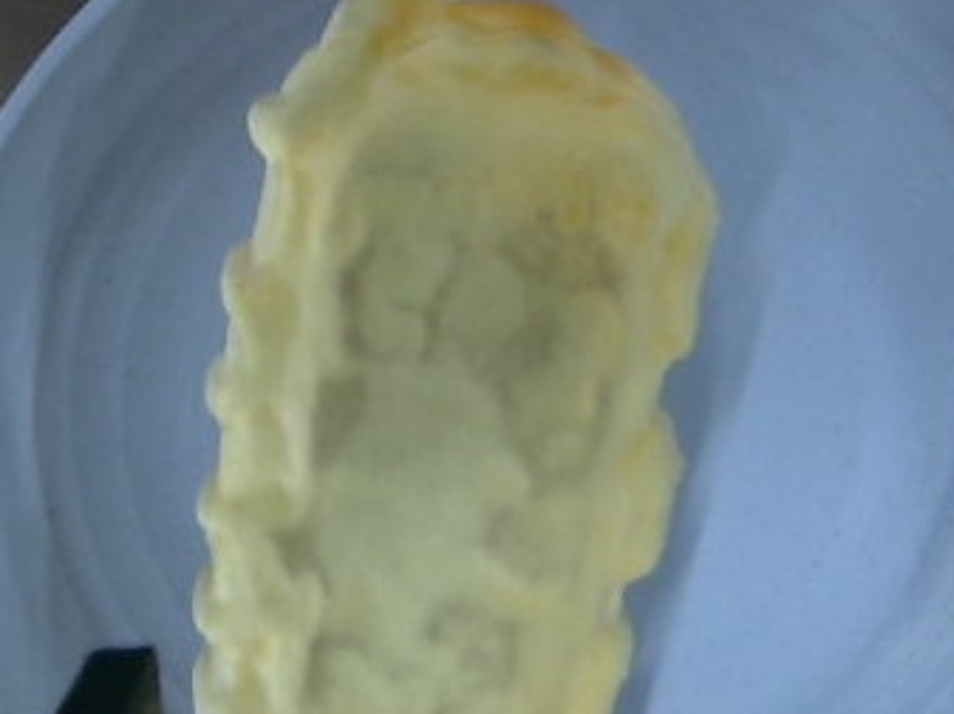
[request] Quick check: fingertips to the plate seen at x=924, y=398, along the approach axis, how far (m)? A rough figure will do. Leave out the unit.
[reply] 0.07
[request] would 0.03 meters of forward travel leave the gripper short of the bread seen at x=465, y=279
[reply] No
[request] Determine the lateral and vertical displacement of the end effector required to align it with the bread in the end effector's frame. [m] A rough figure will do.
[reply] left by 0.01; up by 0.05
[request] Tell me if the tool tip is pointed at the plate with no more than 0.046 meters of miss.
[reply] No
